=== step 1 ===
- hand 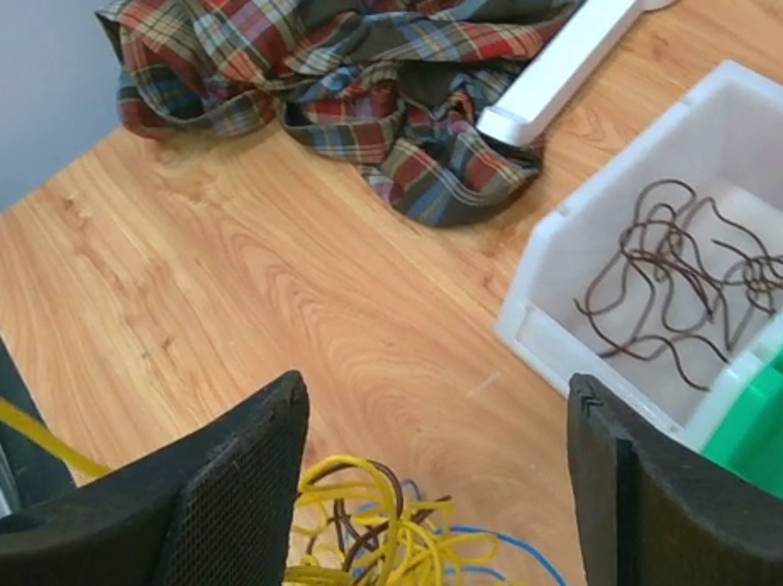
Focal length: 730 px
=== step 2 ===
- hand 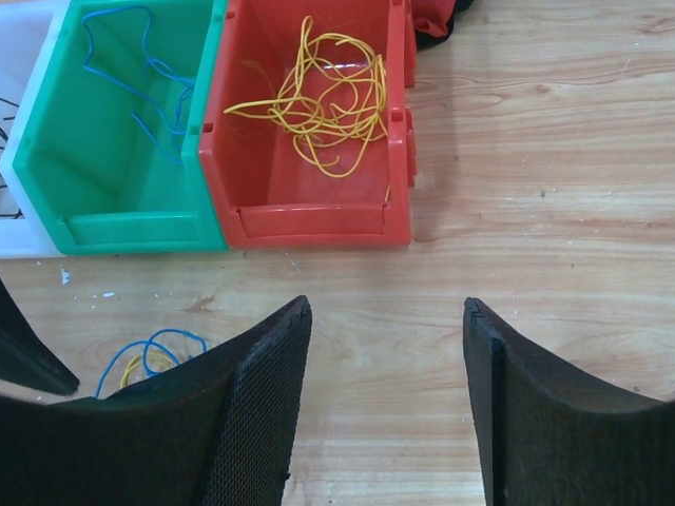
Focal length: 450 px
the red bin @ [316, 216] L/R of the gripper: Left.
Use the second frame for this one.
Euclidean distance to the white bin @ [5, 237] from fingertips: 31.3 cm.
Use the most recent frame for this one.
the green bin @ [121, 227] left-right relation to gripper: Left.
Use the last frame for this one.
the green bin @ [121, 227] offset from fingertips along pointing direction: 12.0 cm.
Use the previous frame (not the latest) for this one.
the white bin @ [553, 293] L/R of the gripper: Right.
